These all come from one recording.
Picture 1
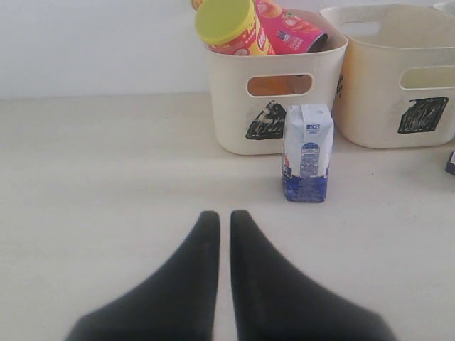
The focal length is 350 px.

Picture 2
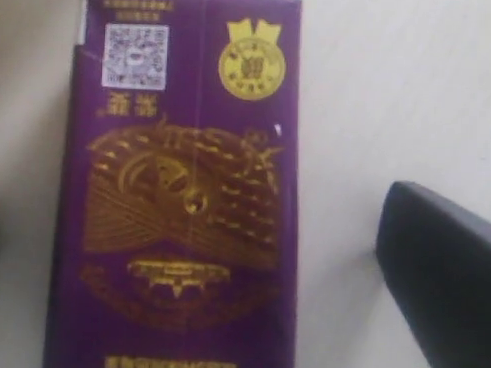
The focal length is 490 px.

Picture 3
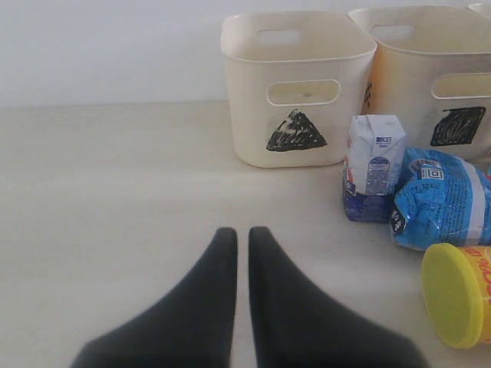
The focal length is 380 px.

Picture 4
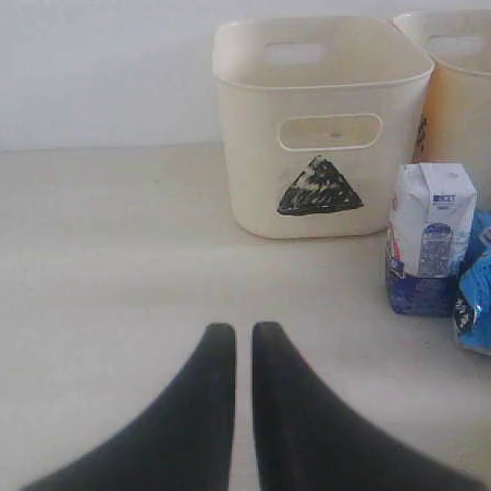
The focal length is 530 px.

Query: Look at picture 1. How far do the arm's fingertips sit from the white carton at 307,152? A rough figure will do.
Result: 256 millimeters
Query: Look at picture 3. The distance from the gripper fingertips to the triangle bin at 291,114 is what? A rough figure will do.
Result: 332 millimeters
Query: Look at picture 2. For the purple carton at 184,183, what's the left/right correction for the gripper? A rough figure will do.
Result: left 2 millimeters
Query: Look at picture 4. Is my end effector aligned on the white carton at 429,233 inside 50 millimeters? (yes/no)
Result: no
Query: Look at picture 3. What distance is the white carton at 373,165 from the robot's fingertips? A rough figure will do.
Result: 253 millimeters
